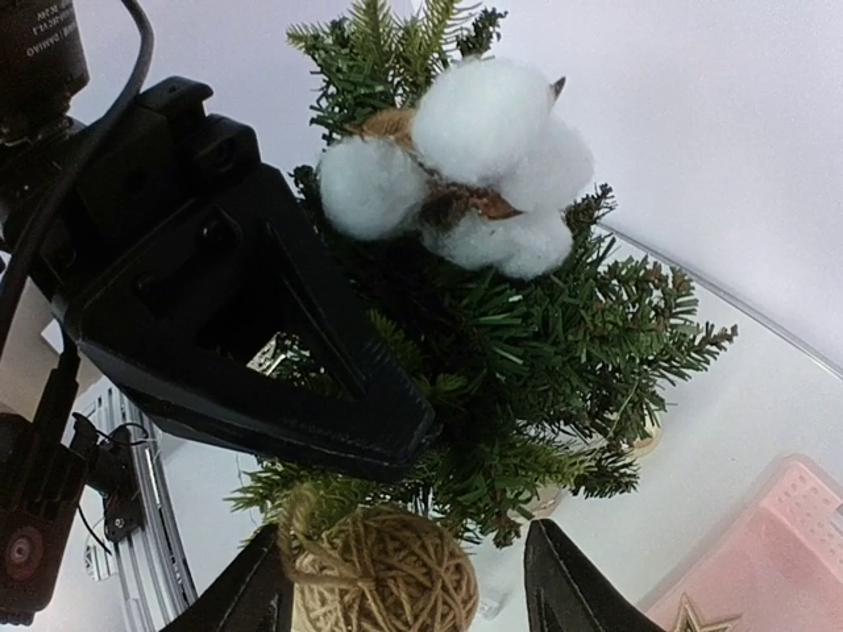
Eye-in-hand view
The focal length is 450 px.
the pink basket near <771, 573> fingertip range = 392 millimetres
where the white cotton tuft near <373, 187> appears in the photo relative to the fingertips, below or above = Above
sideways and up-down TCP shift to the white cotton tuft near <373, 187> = Left 9 millimetres; up 67 millimetres
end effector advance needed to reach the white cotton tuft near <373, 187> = 58 millimetres
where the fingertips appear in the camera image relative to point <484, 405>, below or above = Below
